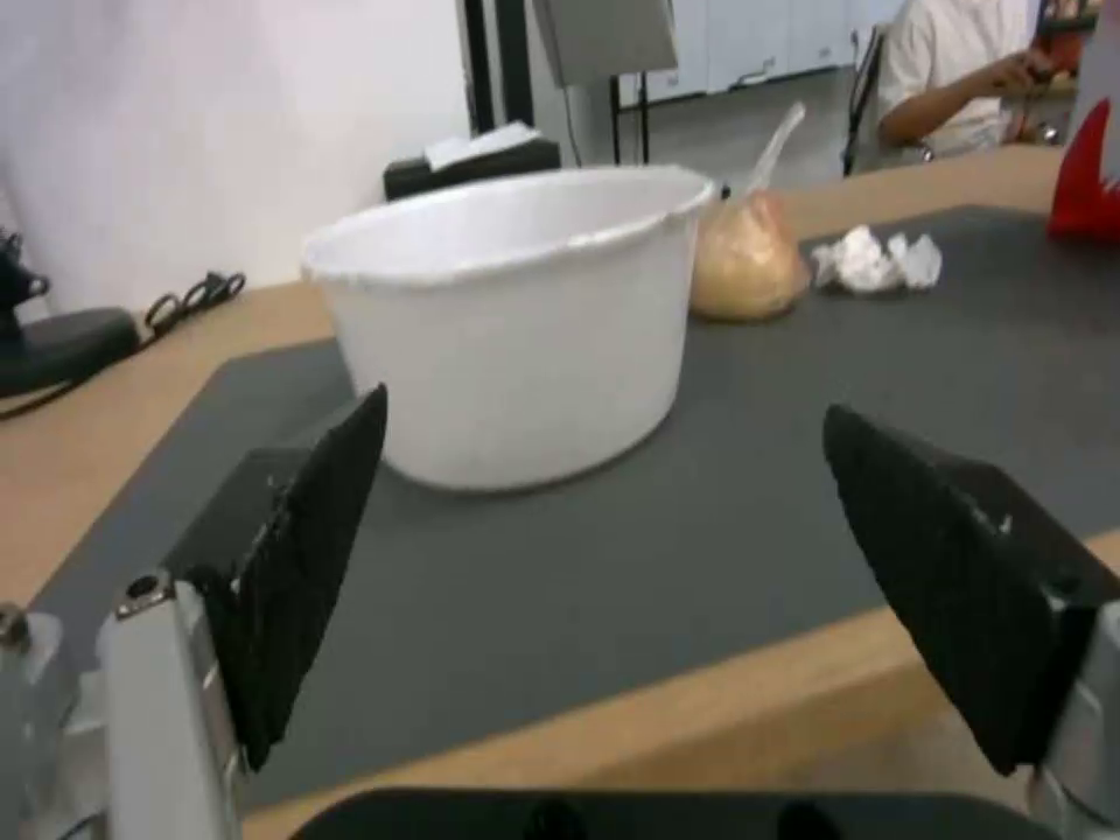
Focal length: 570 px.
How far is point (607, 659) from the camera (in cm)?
19.1
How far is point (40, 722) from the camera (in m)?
0.070
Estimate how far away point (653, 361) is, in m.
0.285
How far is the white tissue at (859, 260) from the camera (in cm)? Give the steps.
Actual size ~ 9.4 cm
Edges: (814, 260), (942, 260)
Apparent size = 942 - 814 = 128 px
Depth = focal length * actual size / apparent size = 570 * 9.4 / 128 = 41.9 cm
